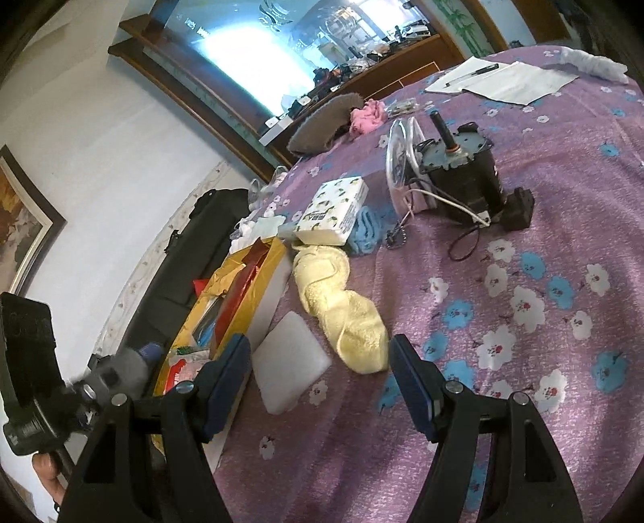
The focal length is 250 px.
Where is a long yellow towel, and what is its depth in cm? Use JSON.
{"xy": [354, 329], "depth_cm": 16.9}
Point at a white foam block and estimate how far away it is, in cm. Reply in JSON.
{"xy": [289, 360], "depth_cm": 19.6}
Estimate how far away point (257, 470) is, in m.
0.150
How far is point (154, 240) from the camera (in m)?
1.258
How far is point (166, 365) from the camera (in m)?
0.307
